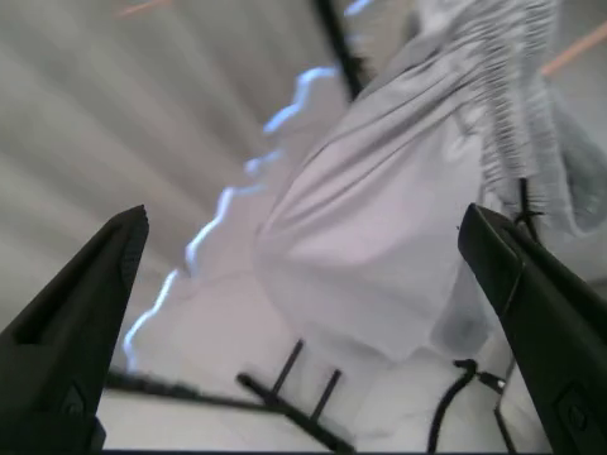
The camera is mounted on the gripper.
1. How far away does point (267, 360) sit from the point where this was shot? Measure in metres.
I'd say 1.255m.
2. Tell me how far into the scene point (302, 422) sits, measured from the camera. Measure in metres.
1.100m.
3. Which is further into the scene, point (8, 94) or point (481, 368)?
Point (481, 368) is more distant.
